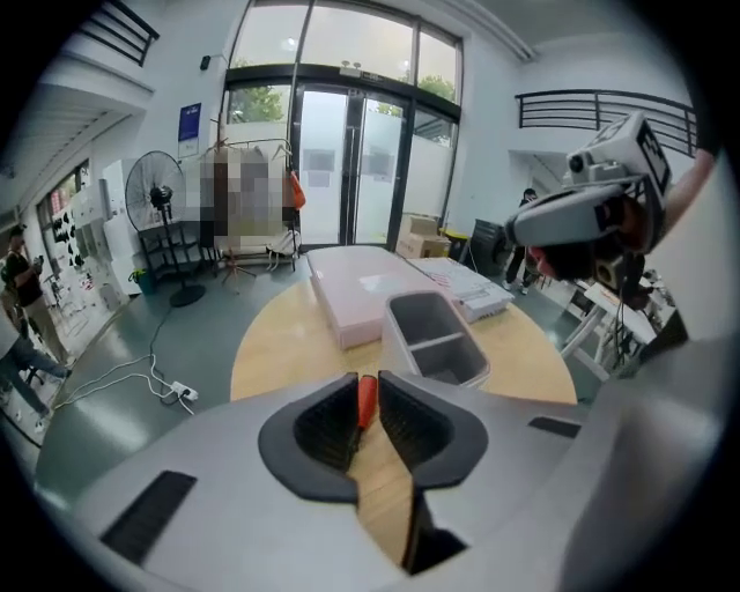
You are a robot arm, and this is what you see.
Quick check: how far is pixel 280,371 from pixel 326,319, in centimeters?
~11.7cm
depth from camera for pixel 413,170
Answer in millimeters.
~2369mm
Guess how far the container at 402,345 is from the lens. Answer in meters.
~0.161m
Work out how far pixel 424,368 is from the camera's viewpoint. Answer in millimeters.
~194mm
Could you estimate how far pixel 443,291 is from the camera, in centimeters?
~33.2cm
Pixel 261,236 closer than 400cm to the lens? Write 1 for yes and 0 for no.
1
